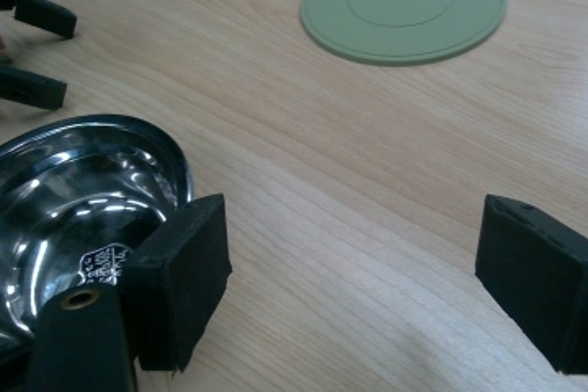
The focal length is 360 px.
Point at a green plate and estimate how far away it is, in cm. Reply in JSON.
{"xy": [376, 31], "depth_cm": 26.4}
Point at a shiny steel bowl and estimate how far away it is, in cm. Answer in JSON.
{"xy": [82, 183], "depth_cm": 19.5}
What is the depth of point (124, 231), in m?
0.20
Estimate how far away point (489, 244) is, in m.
0.09
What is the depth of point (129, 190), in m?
0.20
